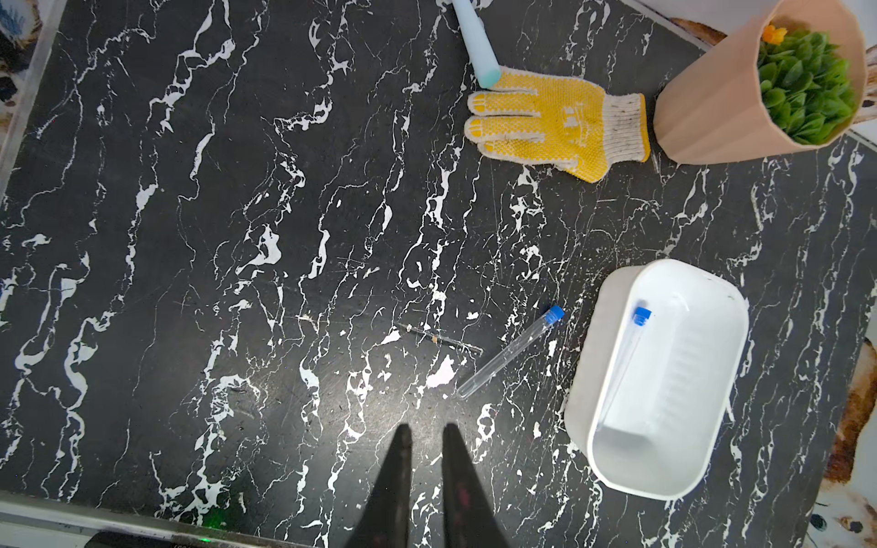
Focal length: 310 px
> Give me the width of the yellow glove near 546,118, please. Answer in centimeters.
10.4 cm
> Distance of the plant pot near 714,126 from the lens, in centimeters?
32.1 cm
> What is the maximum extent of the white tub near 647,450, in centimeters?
24.6 cm
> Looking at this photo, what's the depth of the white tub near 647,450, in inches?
15.7 in
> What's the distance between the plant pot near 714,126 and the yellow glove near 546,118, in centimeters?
16.9 cm
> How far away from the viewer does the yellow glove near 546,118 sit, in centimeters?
35.6 cm
